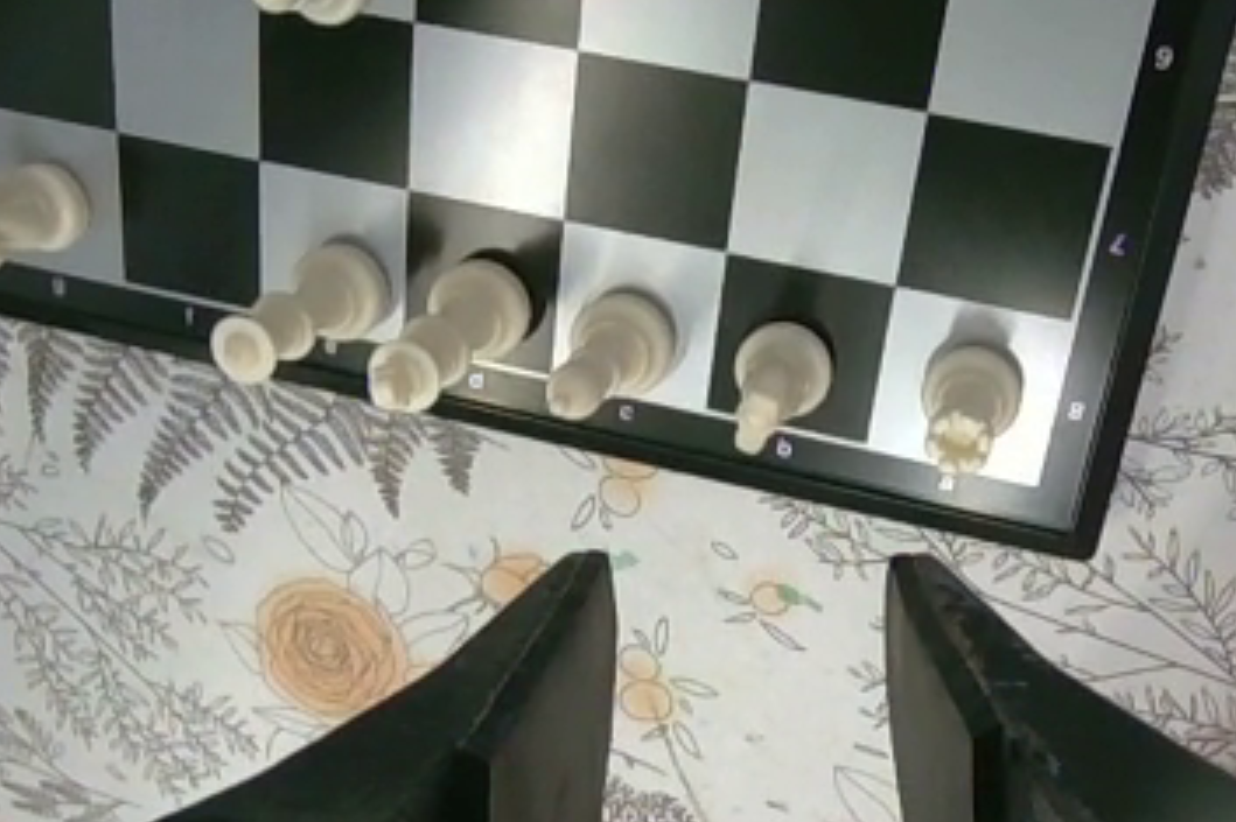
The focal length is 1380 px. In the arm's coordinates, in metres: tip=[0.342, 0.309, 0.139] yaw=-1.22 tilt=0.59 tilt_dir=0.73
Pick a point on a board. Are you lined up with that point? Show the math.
Board: at (674, 54)
Going straight down, the gripper lands at: (898, 333)
Gap right in the picture ≈ -0.040 m
Gap up in the picture ≈ 0.050 m
Picture right, in the arm's axes = (cos(yaw), sin(yaw)) = (cos(-1.22), sin(-1.22)) = (0.344, -0.939)
Picture up, in the arm's axes = (-sin(yaw), cos(yaw)) = (0.939, 0.344)
Move = gap right · picture right + gap up · picture up = -0.040 · (0.344, -0.939) + 0.050 · (0.939, 0.344) = (0.033, 0.055) m
Goal = tip + move = (0.342, 0.309) + (0.033, 0.055) = (0.375, 0.364) m
Distance to move = √(0.033² + 0.055²) = 0.064 m
Lined up (within 0.02 m)? 0.064 ≥ 0.02, so no
